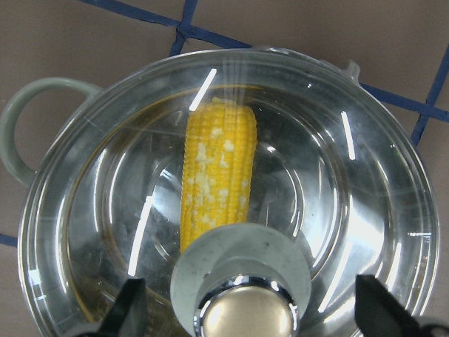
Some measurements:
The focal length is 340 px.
What is the separation between the fingertips and the corn at (220, 140)? No need to be exact.
10 cm.

